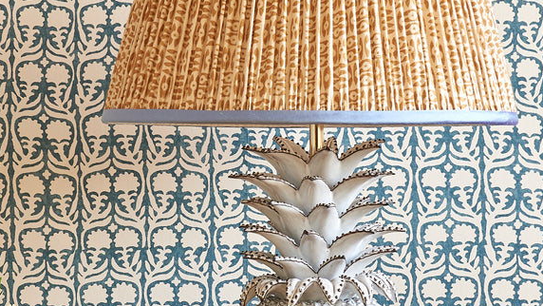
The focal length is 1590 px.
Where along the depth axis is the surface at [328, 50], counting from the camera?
around 1.44 m
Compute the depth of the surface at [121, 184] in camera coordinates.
around 1.86 m
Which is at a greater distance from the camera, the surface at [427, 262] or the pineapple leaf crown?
the surface at [427, 262]
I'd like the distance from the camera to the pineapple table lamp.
around 1.44 m
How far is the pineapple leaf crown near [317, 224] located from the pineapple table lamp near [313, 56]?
around 0.21 m
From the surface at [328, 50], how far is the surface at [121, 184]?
around 0.48 m
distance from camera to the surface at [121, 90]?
around 1.51 m
